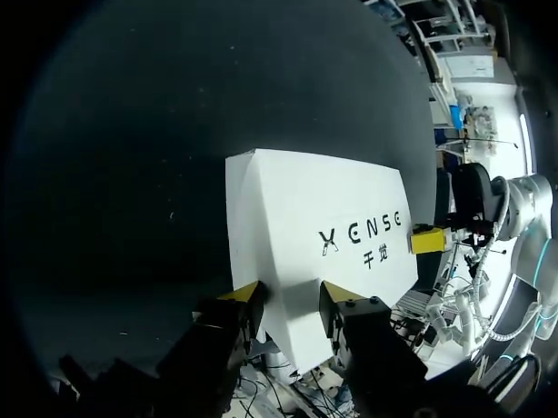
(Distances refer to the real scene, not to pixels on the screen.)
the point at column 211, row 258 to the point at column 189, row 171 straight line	0.067 meters.
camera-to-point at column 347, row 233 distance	0.136 meters.
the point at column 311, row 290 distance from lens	0.110 meters.
